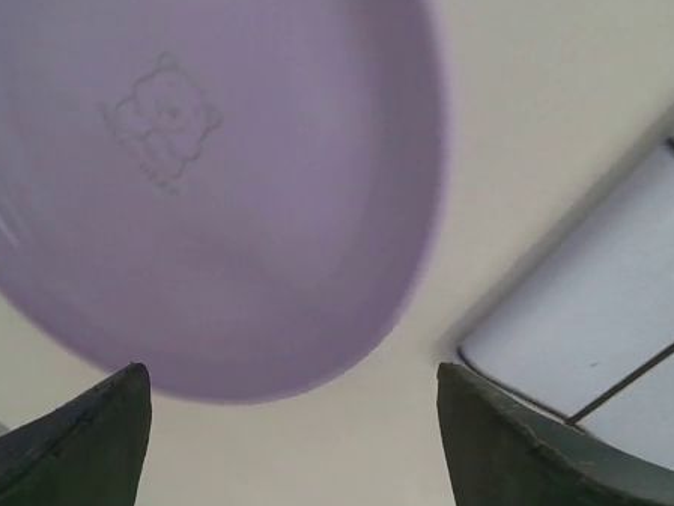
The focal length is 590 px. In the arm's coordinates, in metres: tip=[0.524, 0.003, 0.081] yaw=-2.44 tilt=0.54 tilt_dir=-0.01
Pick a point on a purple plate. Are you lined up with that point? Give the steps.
Purple plate: at (181, 142)
Spot straight below the gripper: (369, 274)
Offset right in the picture: about -0.071 m
Offset up in the picture: about 0.037 m
Picture right, in the arm's axes = (cos(yaw), sin(yaw)) = (cos(-2.44), sin(-2.44)) = (-0.764, -0.645)
Picture up, in the arm's axes = (-sin(yaw), cos(yaw)) = (0.645, -0.764)
Move = offset right * picture right + offset up * picture up = -0.071 * (-0.764, -0.645) + 0.037 * (0.645, -0.764) = (0.078, 0.018) m
Target = tip + move = (0.524, 0.003) + (0.078, 0.018) = (0.602, 0.021) m
Length of the move = sqrt(0.078^2 + 0.018^2) = 0.080 m
Lined up (within 0.02 m)? 0.080 >= 0.02, so no
